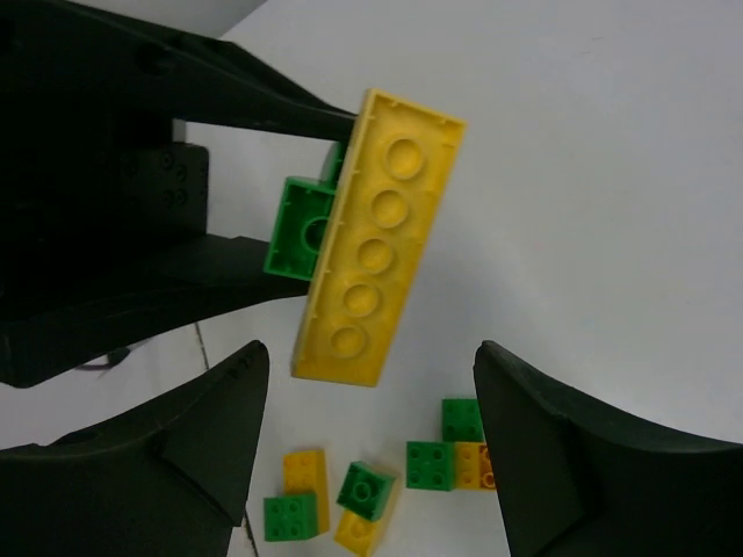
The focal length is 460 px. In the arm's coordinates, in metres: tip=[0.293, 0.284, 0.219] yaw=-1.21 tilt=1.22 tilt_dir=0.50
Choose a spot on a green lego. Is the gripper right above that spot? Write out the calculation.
Green lego: at (290, 515)
Spot straight below the gripper: (386, 360)
Gap right in the picture ≈ -0.150 m
Gap up in the picture ≈ -0.077 m
Picture right, in the arm's axes = (cos(yaw), sin(yaw)) = (cos(-1.21), sin(-1.21)) = (0.353, -0.936)
Picture up, in the arm's axes = (-sin(yaw), cos(yaw)) = (0.936, 0.353)
Move = gap right × picture right + gap up × picture up = -0.150 × (0.353, -0.936) + (-0.077) × (0.936, 0.353) = (-0.125, 0.113) m
Goal = tip + move = (0.293, 0.284) + (-0.125, 0.113) = (0.168, 0.397) m
Distance to move = √((-0.125)² + 0.113²) = 0.169 m
Lined up (within 0.02 m)? 0.169 ≥ 0.02, so no
